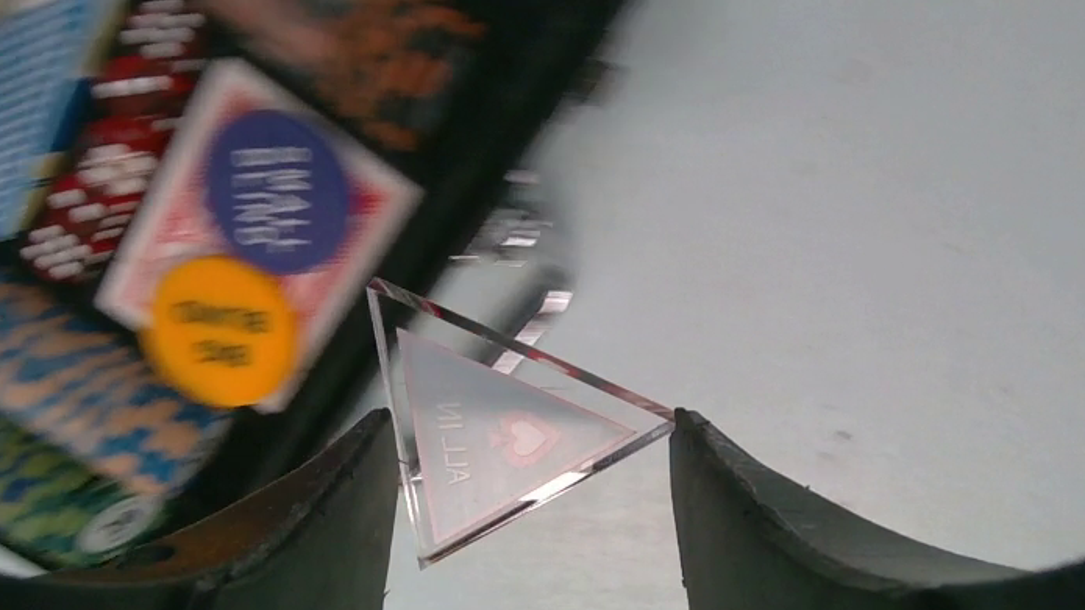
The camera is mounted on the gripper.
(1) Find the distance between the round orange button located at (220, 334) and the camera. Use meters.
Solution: 0.210 meters
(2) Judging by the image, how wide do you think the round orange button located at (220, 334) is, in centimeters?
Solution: 4.8 centimeters
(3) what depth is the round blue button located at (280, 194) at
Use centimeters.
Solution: 19.5 centimeters
